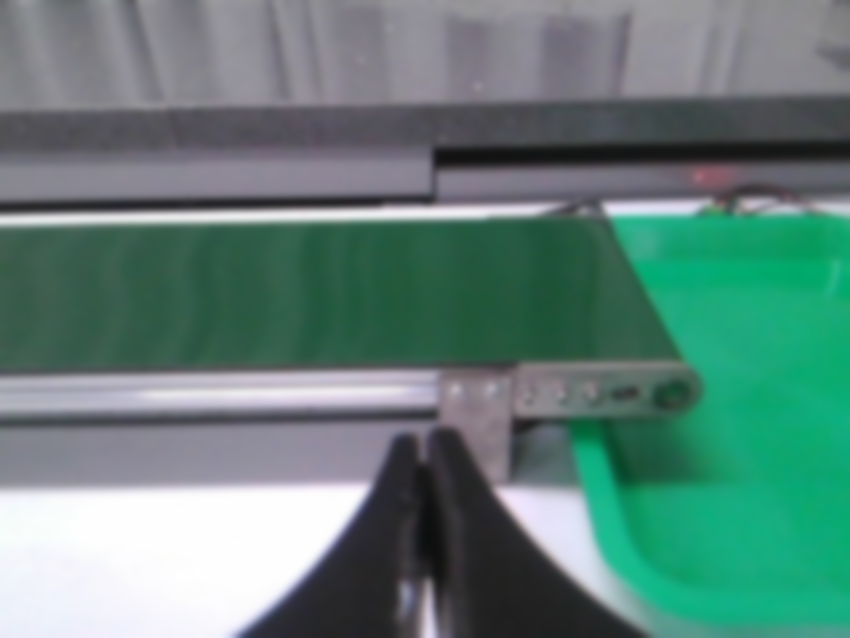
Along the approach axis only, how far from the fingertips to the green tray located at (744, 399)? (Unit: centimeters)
22.9
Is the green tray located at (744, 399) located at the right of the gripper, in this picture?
yes
